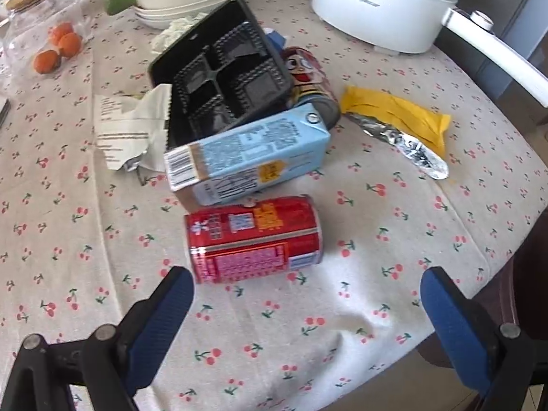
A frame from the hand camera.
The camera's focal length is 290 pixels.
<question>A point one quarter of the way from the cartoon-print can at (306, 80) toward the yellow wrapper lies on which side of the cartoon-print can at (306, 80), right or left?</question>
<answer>right</answer>
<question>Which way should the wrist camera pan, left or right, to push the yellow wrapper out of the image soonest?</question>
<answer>left</answer>
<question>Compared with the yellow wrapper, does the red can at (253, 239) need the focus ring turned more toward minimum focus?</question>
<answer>yes</answer>
